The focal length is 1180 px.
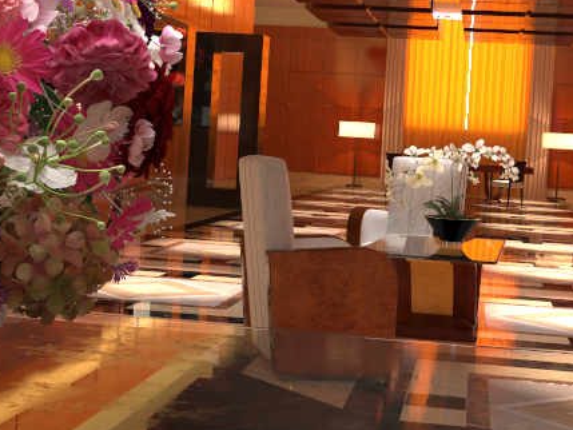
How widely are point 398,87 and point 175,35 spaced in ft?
87.6

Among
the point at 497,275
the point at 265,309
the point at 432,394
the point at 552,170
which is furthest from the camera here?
the point at 552,170

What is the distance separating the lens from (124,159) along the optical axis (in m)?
1.12

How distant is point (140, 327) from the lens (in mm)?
1840

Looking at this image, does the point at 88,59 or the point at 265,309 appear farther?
the point at 265,309

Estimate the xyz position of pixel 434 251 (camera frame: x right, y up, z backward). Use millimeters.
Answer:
(791, -194, -6323)

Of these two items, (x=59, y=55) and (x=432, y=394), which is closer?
(x=59, y=55)

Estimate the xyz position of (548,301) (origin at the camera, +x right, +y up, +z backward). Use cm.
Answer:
(186, -61, -845)

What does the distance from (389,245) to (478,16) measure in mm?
13895

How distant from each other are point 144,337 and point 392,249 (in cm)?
464

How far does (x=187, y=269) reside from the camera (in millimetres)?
9147

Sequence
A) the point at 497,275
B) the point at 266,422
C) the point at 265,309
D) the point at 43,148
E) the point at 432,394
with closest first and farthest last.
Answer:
the point at 43,148 < the point at 266,422 < the point at 432,394 < the point at 265,309 < the point at 497,275

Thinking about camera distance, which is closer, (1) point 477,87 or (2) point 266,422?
(2) point 266,422

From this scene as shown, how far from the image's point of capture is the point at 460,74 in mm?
27567

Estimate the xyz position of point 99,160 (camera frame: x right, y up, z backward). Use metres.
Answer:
(-0.18, 0.05, -1.13)

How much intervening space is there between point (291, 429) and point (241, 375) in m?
0.27

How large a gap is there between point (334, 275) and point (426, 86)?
75.8 ft

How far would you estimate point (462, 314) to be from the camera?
6.57m

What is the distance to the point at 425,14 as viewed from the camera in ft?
65.0

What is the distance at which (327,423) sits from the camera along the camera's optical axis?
1.29m

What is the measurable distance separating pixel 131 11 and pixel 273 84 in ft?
89.7

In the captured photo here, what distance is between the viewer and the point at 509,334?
682 cm

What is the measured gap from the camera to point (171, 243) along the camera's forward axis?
1113 centimetres
